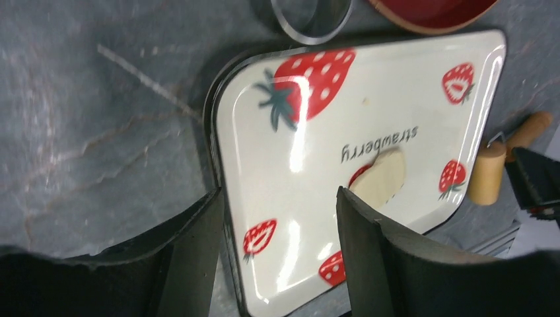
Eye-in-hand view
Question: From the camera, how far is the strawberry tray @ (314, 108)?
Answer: 23.2 centimetres

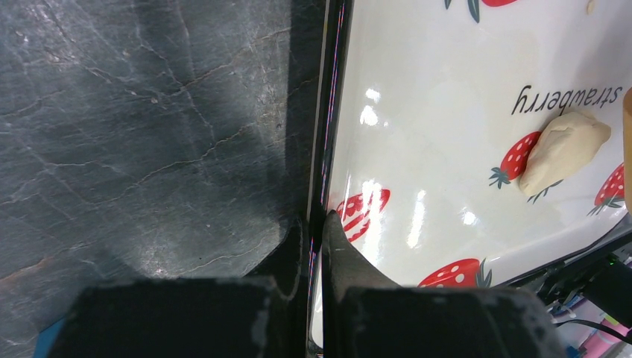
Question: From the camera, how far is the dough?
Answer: 19.2 centimetres

